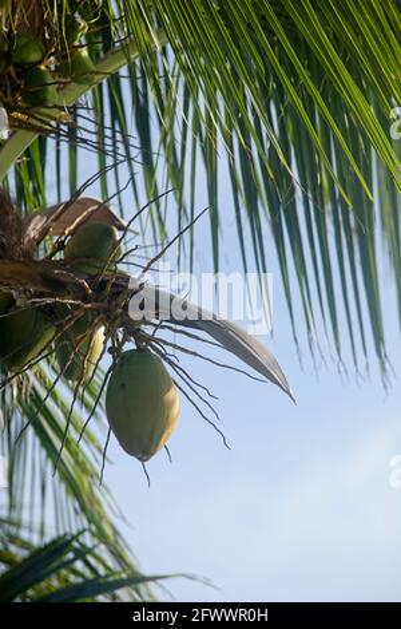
Question: Judging by the image, how wide do you think the green coconut at (141,403) is?
Answer: 0.16 m

Question: I'm curious how long the green coconut at (141,403) is.
Answer: 0.24 m

